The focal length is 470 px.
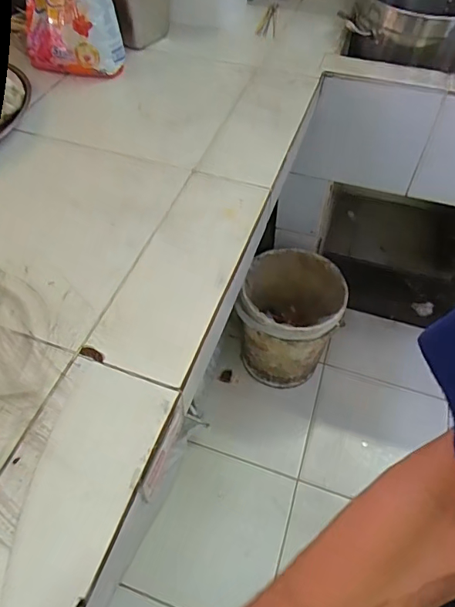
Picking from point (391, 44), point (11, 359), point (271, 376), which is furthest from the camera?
point (271, 376)

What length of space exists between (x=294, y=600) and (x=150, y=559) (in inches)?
43.35

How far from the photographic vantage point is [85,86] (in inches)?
40.83

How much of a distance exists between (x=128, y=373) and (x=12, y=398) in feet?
0.462

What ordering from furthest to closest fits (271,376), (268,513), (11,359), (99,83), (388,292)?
(388,292), (271,376), (268,513), (99,83), (11,359)

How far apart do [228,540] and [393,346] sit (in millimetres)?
897

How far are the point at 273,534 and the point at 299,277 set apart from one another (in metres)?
0.762

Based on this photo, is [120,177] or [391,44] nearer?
[120,177]

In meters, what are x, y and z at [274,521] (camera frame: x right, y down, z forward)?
(0.135, 0.626, 1.410)

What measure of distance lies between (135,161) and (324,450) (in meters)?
1.144

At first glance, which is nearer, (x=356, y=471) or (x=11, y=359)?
(x=11, y=359)

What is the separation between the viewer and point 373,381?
1.713 m

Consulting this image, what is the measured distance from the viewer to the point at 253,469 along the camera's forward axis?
1.472 metres

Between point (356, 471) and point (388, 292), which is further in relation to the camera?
point (388, 292)

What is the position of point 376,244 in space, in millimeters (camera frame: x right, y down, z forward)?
(621, -246, 1996)

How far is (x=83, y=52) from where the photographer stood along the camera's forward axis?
988mm

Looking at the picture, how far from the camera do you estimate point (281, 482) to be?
147.3cm

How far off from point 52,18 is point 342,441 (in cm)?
143.6

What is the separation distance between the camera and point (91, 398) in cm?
56.4

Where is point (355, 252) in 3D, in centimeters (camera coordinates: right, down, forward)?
(54.1, -21.8, 202.8)

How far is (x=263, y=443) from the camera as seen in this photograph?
1515 millimetres

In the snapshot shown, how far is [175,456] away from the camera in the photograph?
54.97 inches

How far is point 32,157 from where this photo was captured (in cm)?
91.8
